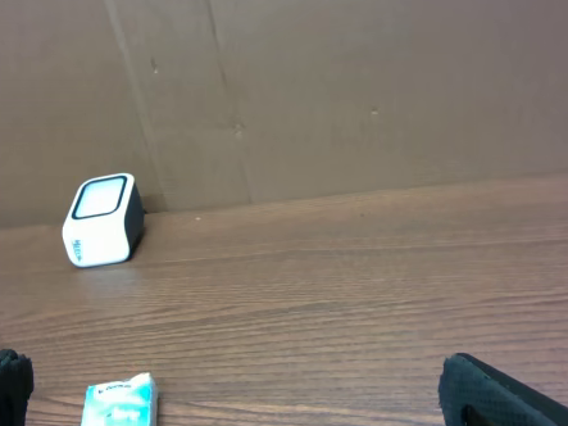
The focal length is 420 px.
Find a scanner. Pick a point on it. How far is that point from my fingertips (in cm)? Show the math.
Where the fingertips would meet: pixel (242, 373), depth ≈ 9.5 cm
Scanner: pixel (103, 220), depth ≈ 54.6 cm
Forward = object depth − fingertip depth = 54.6 − 9.5 = 45.1 cm
Right of the fingertips ≈ -18.4 cm
Down from the fingertips ≈ -3.5 cm
Total distance = √(forward² + right² + down²) = √(45.1² + (-18.4)² + (-3.5)²) = 48.8 cm
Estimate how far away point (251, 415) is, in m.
0.301
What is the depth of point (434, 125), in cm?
53.9
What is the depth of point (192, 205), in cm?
68.6
